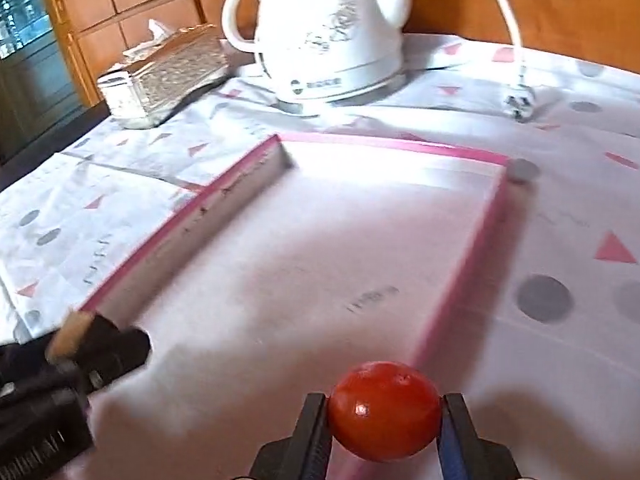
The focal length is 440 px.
Q: Would you say the red tomato at (386,406) is wider than 1.9 centimeters? Reply YES or NO.
A: YES.
Q: What's the depth of the red tomato at (386,406) in this frame (cm)? No need to be exact. Leave out the unit.
A: 11
